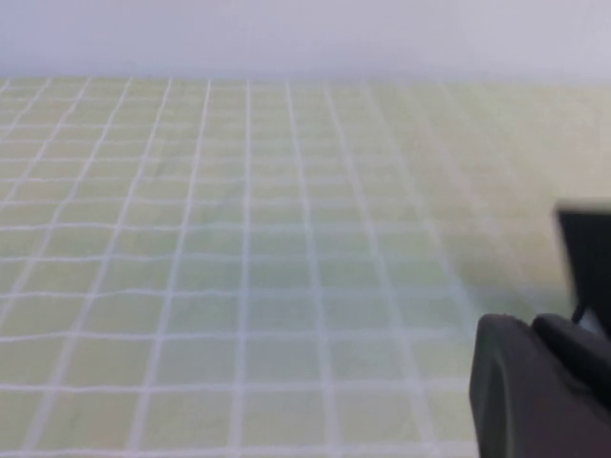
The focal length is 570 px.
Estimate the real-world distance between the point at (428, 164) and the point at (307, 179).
about 12.0cm
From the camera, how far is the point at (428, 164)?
about 54.3cm
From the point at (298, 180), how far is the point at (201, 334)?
about 20.7cm
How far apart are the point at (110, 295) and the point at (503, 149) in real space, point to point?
about 40.4cm
